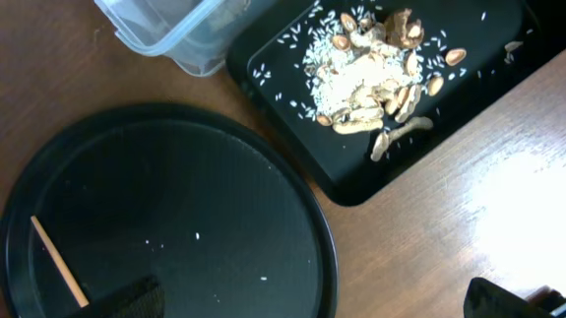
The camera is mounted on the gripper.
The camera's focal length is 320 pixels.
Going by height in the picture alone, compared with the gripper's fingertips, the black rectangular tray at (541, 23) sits higher.
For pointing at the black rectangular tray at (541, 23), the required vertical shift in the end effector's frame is up.
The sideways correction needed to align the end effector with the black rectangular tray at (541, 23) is 0.213m to the right.
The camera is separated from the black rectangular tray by 0.296m.
